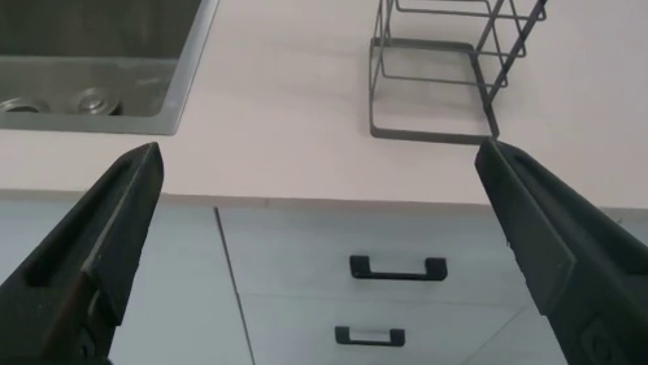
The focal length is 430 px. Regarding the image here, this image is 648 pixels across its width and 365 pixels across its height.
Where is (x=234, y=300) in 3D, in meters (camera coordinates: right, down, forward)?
(-0.112, 0.147, 0.523)

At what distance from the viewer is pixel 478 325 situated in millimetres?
602

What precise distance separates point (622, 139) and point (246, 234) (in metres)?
0.389

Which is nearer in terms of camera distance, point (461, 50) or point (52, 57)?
point (461, 50)

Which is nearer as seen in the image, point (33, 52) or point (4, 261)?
point (4, 261)

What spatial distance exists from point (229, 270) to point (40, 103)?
1.557ft

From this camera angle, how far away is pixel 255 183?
0.362 m

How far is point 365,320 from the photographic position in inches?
23.03

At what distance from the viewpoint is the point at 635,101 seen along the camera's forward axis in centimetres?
48.9

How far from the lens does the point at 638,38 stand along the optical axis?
1.908 feet

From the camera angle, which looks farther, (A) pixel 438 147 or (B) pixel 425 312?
(B) pixel 425 312

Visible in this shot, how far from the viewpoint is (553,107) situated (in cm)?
47.0

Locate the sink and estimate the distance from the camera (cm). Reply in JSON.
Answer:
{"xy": [137, 46], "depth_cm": 70.5}

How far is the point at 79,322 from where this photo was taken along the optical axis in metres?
0.075

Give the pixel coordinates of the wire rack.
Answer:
[462, 40]

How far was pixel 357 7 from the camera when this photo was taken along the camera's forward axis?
1.873 feet

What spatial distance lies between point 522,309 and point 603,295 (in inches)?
21.04

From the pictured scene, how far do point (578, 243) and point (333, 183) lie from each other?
28.3 centimetres

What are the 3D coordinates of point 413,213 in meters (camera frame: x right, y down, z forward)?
(0.077, 0.026, 0.374)
